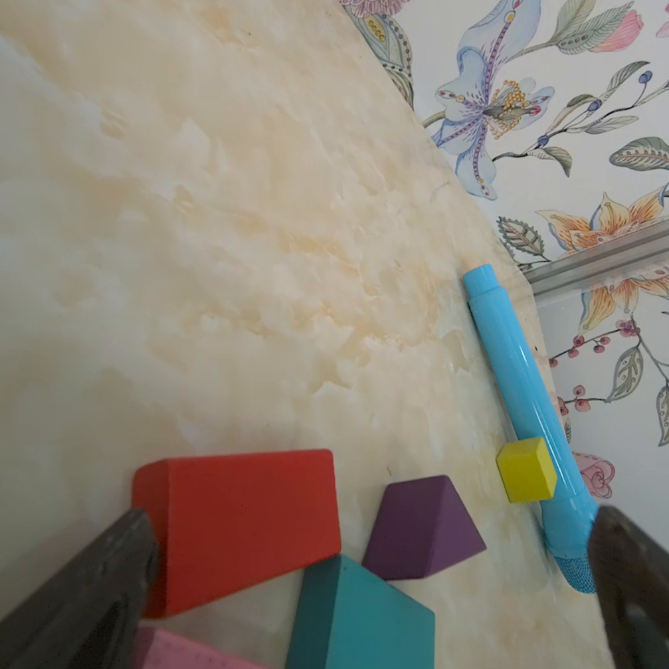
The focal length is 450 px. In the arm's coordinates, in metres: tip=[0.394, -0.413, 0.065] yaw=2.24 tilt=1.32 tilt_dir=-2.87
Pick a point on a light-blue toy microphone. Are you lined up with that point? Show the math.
Light-blue toy microphone: pixel (573, 509)
Spot straight below the gripper: (254, 548)
Gap right in the picture ~ 0.278 m
Gap up in the picture ~ 0.050 m
Picture right, in the arm's axes = (cos(yaw), sin(yaw)) = (cos(2.24), sin(2.24)) = (-0.620, 0.784)
Picture up, in the arm's axes = (-sin(yaw), cos(yaw)) = (-0.784, -0.620)
Move = gap right * picture right + gap up * picture up = 0.278 * (-0.620, 0.784) + 0.050 * (-0.784, -0.620) = (-0.212, 0.187) m
Goal = tip + move = (0.394, -0.413) + (-0.212, 0.187) = (0.182, -0.226) m
Length of the move = sqrt((-0.212)**2 + 0.187**2) = 0.283 m
Lined up (within 0.02 m)? 0.283 >= 0.02, so no
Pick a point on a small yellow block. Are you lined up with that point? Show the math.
Small yellow block: pixel (523, 462)
Spot straight below the gripper: (254, 548)
Gap right in the picture ~ 0.227 m
Gap up in the picture ~ 0.071 m
Picture right, in the arm's axes = (cos(yaw), sin(yaw)) = (cos(2.24), sin(2.24)) = (-0.620, 0.784)
Picture up, in the arm's axes = (-sin(yaw), cos(yaw)) = (-0.784, -0.620)
Move = gap right * picture right + gap up * picture up = 0.227 * (-0.620, 0.784) + 0.071 * (-0.784, -0.620) = (-0.196, 0.134) m
Goal = tip + move = (0.394, -0.413) + (-0.196, 0.134) = (0.198, -0.279) m
Length of the move = sqrt((-0.196)**2 + 0.134**2) = 0.237 m
Lined up (within 0.02 m)? 0.237 >= 0.02, so no
